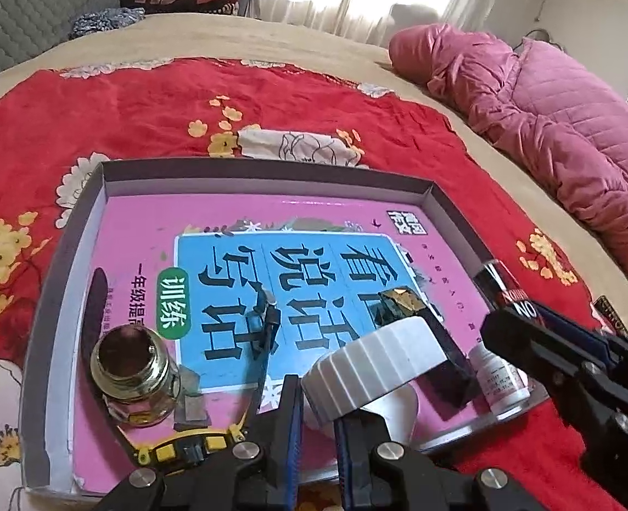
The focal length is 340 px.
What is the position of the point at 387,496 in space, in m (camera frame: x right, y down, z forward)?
(0.017, 0.054, 0.061)

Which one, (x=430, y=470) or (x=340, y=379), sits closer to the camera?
(x=430, y=470)

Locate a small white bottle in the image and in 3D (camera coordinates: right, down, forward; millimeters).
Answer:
(497, 375), at (111, 69, 172)

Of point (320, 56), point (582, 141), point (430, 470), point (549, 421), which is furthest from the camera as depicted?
point (320, 56)

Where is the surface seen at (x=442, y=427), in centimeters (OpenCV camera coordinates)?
(7.4, 9.6, 16.3)

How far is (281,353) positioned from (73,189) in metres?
0.220

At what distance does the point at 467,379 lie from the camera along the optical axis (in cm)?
16.6

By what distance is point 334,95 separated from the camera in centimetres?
52.7

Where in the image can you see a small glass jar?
(134,372)

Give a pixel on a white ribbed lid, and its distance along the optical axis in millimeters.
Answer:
(378, 366), 92 millimeters

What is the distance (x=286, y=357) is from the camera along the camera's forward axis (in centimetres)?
17.4

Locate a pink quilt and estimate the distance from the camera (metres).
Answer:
[570, 145], 0.574 metres

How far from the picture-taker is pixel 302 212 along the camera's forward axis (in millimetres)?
272

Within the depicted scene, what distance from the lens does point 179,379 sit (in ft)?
0.477

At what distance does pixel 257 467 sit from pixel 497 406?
0.528 ft

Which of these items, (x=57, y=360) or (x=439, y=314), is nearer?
(x=57, y=360)

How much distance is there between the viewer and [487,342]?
12.0 centimetres

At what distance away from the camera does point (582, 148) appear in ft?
1.842

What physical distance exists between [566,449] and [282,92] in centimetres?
55.0

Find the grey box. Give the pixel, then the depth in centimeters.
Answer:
(263,168), 26.7 centimeters

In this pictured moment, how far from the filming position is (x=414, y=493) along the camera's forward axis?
0.057 meters

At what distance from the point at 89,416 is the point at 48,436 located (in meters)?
0.026
